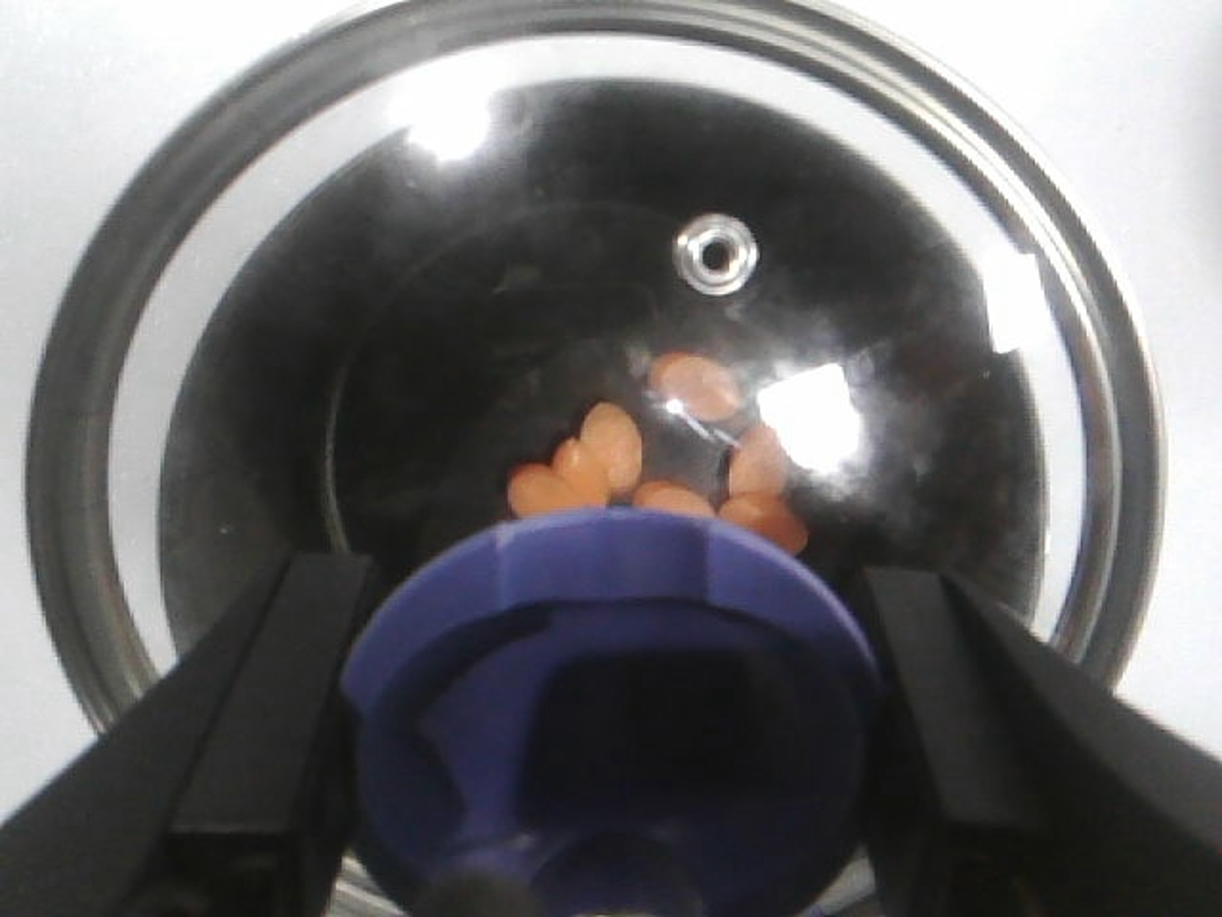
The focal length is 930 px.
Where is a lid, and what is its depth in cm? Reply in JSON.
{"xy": [468, 224], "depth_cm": 23.7}
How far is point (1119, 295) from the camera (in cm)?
22.0
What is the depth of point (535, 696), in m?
0.09
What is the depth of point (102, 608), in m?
0.18
